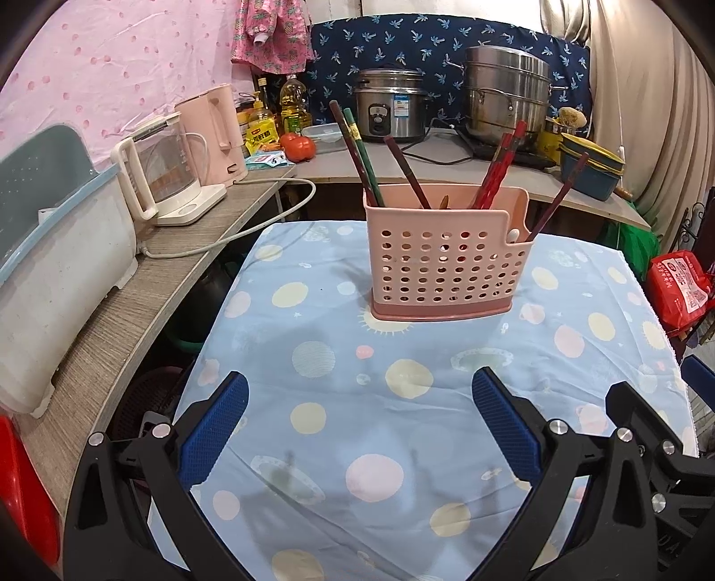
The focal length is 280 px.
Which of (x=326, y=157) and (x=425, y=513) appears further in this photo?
(x=326, y=157)

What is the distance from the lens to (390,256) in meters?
0.274

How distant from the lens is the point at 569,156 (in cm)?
52.8

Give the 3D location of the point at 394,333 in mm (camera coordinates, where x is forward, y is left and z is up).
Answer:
(313, -42, -50)

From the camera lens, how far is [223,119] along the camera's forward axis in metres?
0.447

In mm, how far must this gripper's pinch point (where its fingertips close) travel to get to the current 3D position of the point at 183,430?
86

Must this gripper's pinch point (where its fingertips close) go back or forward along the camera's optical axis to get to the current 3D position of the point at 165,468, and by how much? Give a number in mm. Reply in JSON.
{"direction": "back", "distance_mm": 87}

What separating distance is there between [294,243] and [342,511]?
0.408m

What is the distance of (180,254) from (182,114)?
34.6cm

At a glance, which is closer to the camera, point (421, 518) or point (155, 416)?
point (421, 518)

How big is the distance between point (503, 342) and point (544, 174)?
66.6 cm

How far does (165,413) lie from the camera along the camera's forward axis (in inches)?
18.19

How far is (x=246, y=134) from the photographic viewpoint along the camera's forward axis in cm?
72.1

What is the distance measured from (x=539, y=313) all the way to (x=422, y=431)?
0.732ft

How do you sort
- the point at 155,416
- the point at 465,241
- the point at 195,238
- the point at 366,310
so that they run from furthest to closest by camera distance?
the point at 155,416 > the point at 195,238 > the point at 366,310 > the point at 465,241

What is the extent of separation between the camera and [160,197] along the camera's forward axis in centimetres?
41.5

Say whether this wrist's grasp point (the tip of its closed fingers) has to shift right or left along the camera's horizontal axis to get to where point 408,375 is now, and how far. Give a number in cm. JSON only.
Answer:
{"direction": "right", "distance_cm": 5.2}

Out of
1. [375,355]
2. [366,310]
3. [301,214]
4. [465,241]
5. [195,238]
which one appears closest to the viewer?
[465,241]

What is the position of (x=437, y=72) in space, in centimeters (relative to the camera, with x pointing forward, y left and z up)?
(80.1, -31.5, 85.9)

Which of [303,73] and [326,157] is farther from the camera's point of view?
[303,73]

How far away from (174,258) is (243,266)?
0.392 feet

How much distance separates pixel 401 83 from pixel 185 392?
0.928 m

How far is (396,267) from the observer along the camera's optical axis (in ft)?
0.915

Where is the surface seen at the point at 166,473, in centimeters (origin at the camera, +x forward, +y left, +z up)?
(4.3, 4.6, -4.4)

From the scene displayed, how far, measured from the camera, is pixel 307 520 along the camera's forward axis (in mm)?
168

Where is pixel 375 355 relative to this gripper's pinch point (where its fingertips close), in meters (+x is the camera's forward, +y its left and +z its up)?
(0.162, -0.019, -0.036)

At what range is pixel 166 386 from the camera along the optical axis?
495 mm
